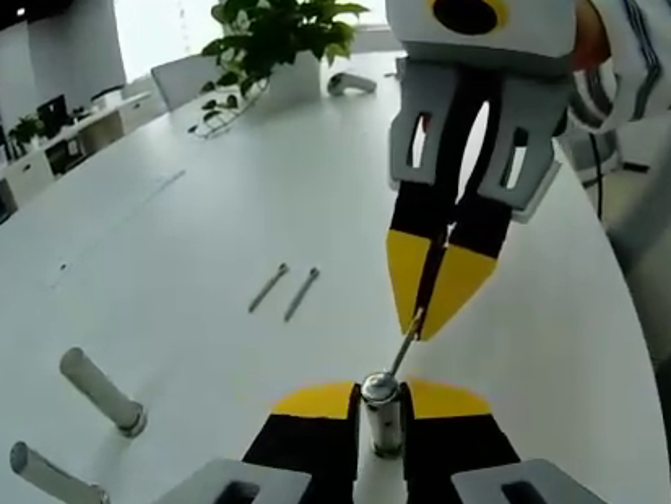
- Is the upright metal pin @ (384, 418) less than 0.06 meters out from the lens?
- no
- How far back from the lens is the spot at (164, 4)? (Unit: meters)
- ~2.508 meters
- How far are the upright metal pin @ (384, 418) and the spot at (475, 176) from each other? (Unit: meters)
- ~0.106 meters
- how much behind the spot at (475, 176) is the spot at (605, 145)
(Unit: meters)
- ~0.804 meters
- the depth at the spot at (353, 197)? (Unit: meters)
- ~0.358 meters
